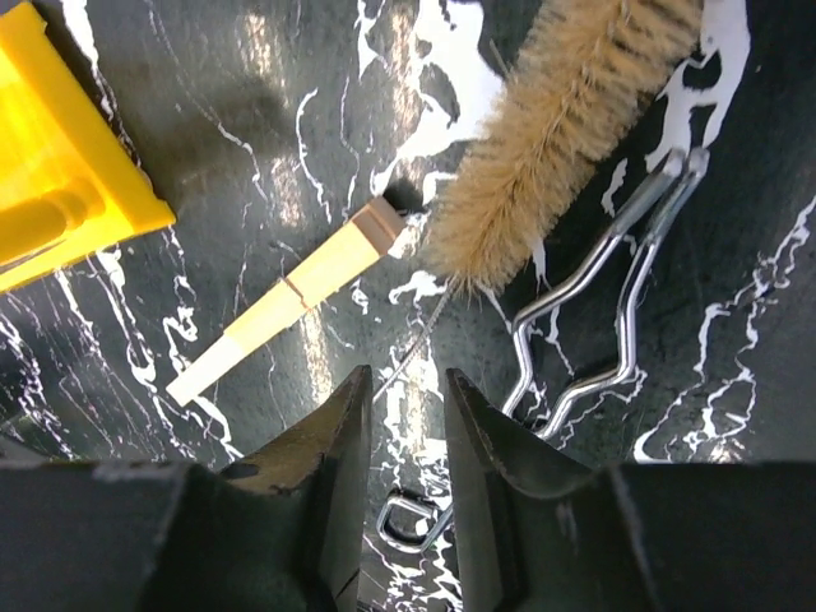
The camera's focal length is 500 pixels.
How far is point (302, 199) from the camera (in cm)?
15.9
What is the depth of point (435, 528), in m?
0.239
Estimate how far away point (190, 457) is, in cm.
31.9
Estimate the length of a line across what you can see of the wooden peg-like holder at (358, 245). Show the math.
Real size ~ 1.3 cm
Opposite edges: (271, 290), (298, 320)
Size in the image = sqrt((298 - 271)**2 + (320 - 290)**2) = 40 px
